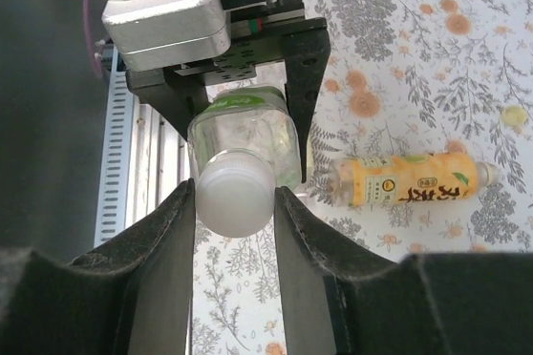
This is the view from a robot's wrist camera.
If the arm on the image's right takes whichever of the two is further right, which does it take, the white cap at 235,186 or the yellow-orange bottle at 426,177?
the yellow-orange bottle
Sweeping the white cap at 235,186 away from the yellow-orange bottle at 426,177 means moving it which way in the image, left or right?
left
Raising the minimum range of a depth filter until one of the white cap at 235,186 or the yellow-orange bottle at 426,177 is dropped, which goes first?
the white cap
